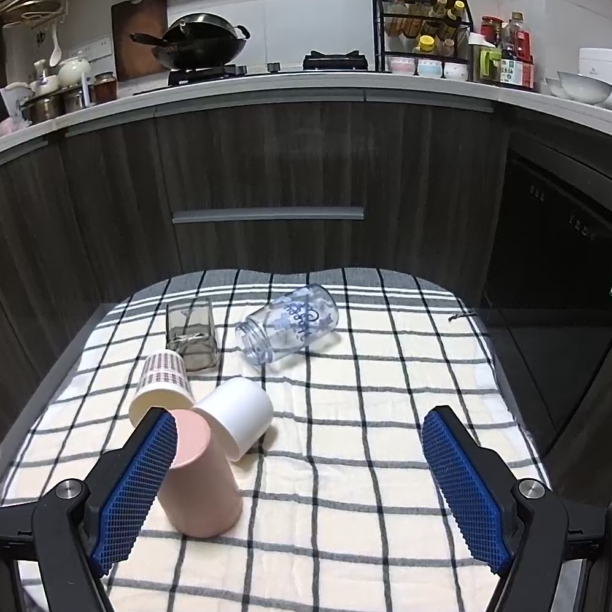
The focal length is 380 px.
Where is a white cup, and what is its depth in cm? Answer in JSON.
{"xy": [237, 411], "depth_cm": 34.2}
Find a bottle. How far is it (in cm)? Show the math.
Pixel: (298, 317)
Endpoints: (276, 299), (299, 350)
Apparent size = √((299 − 276)² + (350 − 299)²) = 56 px
Real size ≈ 7.0 cm
Distance from the camera = focal length × real size ÷ apparent size = 380 × 7.0 ÷ 56 = 47.5 cm
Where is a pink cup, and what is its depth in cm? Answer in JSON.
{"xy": [199, 495], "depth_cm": 26.0}
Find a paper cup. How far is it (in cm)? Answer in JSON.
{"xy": [162, 387], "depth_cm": 35.5}
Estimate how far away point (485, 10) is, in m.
0.963
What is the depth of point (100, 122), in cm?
95.6
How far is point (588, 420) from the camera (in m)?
0.538
